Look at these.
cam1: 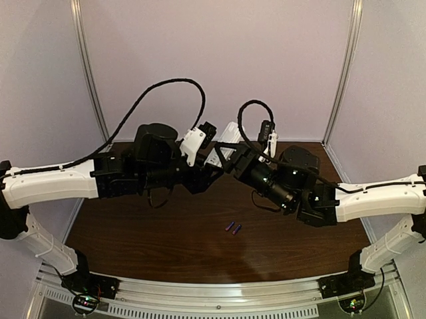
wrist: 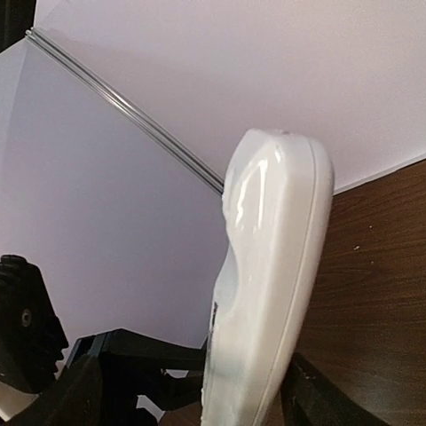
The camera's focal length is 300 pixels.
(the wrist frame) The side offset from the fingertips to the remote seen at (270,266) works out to 17 mm to the right.
